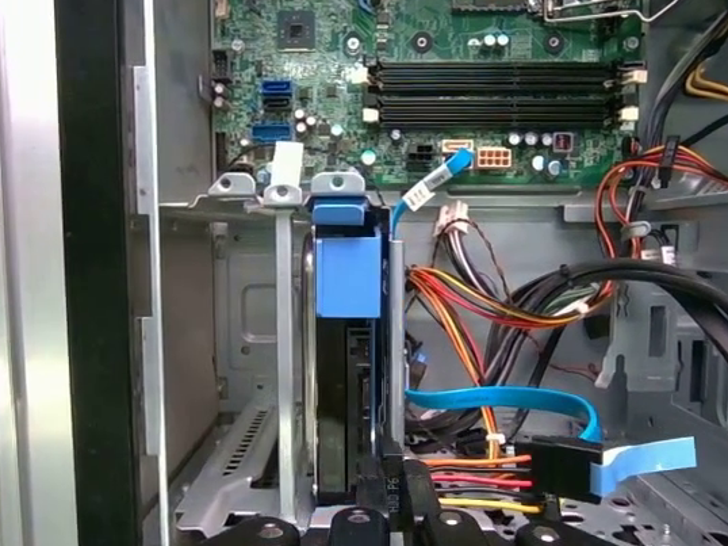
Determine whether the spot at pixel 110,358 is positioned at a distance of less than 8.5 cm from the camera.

no

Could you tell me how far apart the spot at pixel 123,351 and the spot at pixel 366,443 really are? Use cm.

Close to 8.5 cm.

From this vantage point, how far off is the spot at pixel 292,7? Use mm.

306 mm from the camera.

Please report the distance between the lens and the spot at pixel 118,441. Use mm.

Its depth is about 161 mm.

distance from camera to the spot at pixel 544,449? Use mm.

Roughly 132 mm from the viewpoint.

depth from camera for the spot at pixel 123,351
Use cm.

It's about 15.9 cm away.

